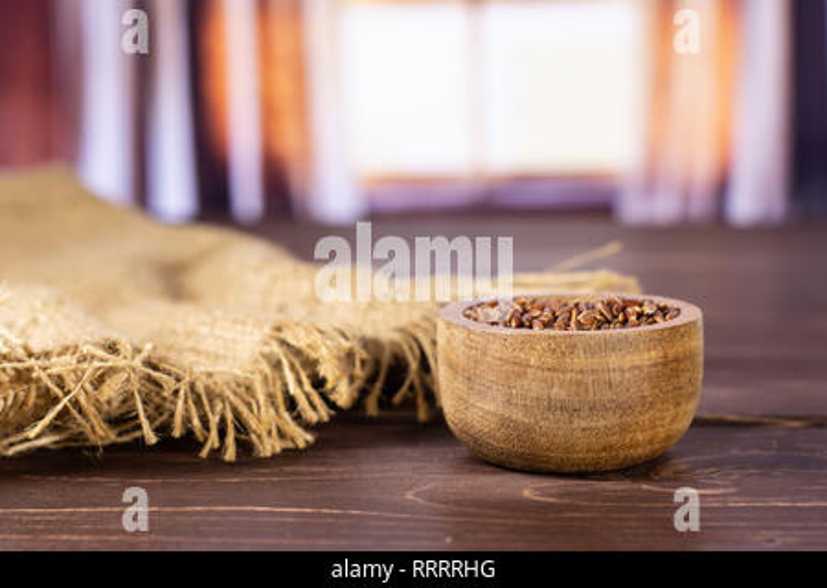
The z-distance from the camera to the bowl rim at (508, 331) is 45.6 cm.
The wooden bowl at (570, 390) and the bowl rim at (508, 331) are 2.6 cm apart.
Physically, the wooden bowl at (570, 390) is about 7.9 cm in length.
The range from the camera to the wooden bowl at (570, 390) is 45.3 cm.
Along its longest axis, the bowl rim at (508, 331) measures 8.4 cm.
